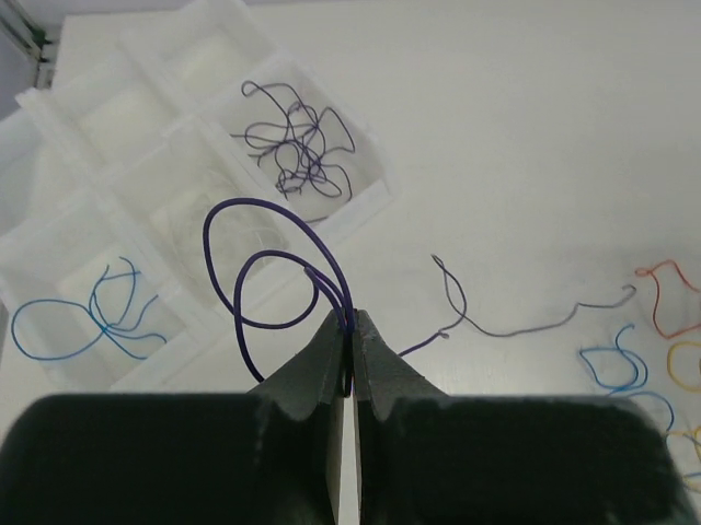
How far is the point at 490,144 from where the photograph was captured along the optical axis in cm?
49.0

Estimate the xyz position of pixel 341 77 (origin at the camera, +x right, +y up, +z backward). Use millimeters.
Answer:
(-15, 235, -522)

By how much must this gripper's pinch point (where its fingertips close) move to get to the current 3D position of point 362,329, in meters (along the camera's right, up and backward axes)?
(0.004, 0.000, 0.028)

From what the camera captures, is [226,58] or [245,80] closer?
[245,80]

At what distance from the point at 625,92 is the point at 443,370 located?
0.40 metres

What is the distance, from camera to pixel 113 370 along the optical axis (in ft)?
1.40

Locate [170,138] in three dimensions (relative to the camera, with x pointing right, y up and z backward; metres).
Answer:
(-0.176, 0.126, -0.412)

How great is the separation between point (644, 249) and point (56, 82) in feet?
2.37

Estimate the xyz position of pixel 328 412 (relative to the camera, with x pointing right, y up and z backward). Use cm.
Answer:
(-0.4, -2.4, -7.1)

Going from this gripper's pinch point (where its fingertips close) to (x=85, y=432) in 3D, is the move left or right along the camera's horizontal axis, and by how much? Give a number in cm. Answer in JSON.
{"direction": "left", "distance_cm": 1.8}

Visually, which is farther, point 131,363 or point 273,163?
point 273,163

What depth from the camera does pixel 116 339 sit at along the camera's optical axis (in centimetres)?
43.5

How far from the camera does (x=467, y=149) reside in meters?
0.49

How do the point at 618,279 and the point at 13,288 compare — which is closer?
the point at 13,288

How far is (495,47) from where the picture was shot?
0.53m

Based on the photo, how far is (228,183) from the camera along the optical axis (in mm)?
465

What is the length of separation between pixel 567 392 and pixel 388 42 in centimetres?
45.2

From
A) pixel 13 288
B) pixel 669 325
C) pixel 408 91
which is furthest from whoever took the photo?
pixel 408 91

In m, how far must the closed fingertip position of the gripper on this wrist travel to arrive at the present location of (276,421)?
0.11

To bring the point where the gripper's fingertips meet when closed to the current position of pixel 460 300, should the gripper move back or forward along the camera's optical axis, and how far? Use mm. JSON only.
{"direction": "forward", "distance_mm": 290}

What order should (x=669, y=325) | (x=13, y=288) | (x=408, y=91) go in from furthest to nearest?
(x=408, y=91)
(x=669, y=325)
(x=13, y=288)

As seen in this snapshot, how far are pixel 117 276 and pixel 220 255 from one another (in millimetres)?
109

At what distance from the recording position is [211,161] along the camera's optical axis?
1.470 feet

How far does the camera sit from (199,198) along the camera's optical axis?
473 millimetres

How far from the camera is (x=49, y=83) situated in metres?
0.56

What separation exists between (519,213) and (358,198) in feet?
0.59

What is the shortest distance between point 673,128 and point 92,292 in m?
0.67
